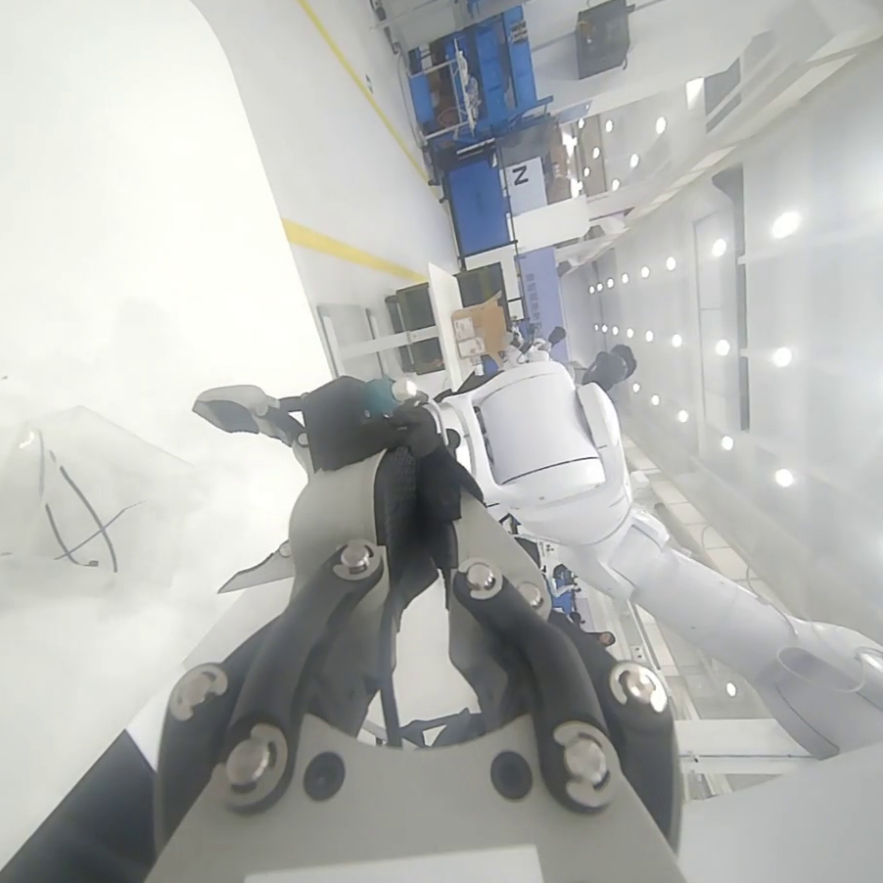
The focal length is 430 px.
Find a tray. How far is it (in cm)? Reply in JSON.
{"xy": [4, 504], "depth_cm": 25.0}
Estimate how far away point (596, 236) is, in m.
6.015
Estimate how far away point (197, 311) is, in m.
0.421
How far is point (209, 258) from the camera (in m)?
0.451
